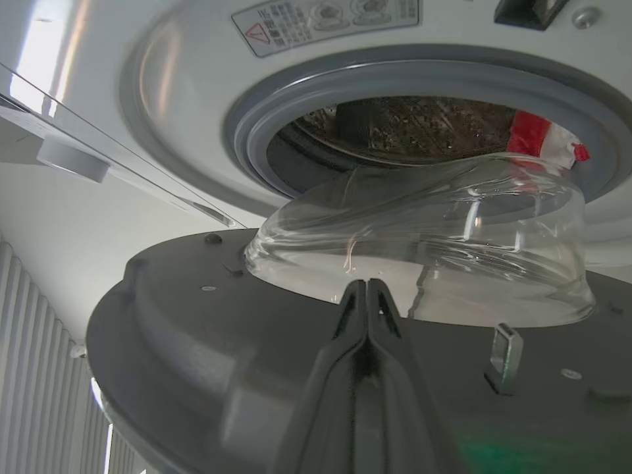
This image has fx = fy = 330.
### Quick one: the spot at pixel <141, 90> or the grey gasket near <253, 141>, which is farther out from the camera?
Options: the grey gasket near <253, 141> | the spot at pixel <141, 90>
the grey gasket near <253, 141>

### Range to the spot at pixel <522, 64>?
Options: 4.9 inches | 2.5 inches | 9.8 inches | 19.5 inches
4.9 inches

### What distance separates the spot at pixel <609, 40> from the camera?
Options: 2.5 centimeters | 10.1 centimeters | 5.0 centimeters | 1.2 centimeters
10.1 centimeters

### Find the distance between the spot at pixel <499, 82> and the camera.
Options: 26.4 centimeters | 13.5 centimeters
13.5 centimeters

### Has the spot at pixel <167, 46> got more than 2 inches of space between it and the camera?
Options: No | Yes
Yes

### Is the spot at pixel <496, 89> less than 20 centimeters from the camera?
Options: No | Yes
Yes

